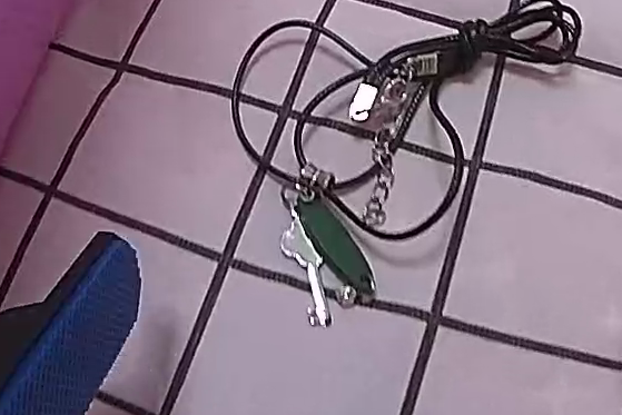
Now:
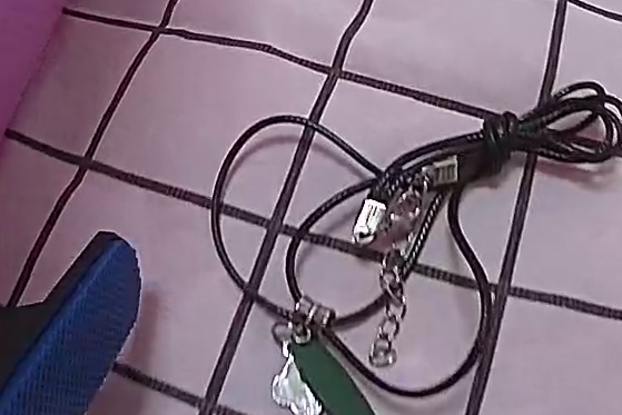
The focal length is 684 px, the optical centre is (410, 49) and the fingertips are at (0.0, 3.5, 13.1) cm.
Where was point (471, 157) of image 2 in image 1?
[448, 55]
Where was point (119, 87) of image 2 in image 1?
[151, 5]
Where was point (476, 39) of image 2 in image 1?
out of view
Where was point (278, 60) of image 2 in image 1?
out of view
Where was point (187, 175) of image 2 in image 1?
[211, 71]
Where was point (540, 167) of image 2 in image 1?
[507, 67]
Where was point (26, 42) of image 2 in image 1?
out of view
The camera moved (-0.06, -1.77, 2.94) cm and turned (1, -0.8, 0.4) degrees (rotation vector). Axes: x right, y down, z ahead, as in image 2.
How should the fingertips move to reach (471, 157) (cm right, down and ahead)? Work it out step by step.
Same point in image 1: (448, 55)
Lens distortion: small
Without the rotation = (448, 55) rotated by (-1, 0.8, -0.4) degrees = (458, 67)
Parallax in y = 67 − 157 = -90 px
Pixels from centre = 67 − 49 = 18 px
Depth = (focal length × move down − pixels from centre × move ahead) ÷ parallax = (684 × (-1.77) − 18 × 2.94) ÷ (-90) = (-1210.68 − 52.92) ÷ (-90) = -1263.6 ÷ (-90) = 14.0 cm
Right of the camera = (x − centre x) × depth ÷ focal length = (471 − 410) × 14.0 ÷ 684 = 1.2 cm
Down from the camera = (y − centre y) × depth ÷ focal length = (157 − 49) × 14.0 ÷ 684 = 2.2 cm
Offset = (right, down, depth) − fingertips = (1.2, 2.2, 14.0) − (0.0, 3.5, 13.1) = (1.2, -1.3, 0.9) cm
Between the fingers? maybe
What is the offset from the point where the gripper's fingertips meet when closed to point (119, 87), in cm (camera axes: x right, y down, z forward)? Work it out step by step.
Same point in image 1: (151, 5)
Lens distortion: too large to triangulate
Depth ≈ 15.1 cm
Right of the camera ≈ -6.9 cm
Down from the camera ≈ 0.9 cm
Offset = (right, down, depth) − fingertips = (-6.9, 0.9, 15.1) − (0.0, 3.5, 13.1) = (-6.9, -2.6, 2.0) cm
Between the fingers? no
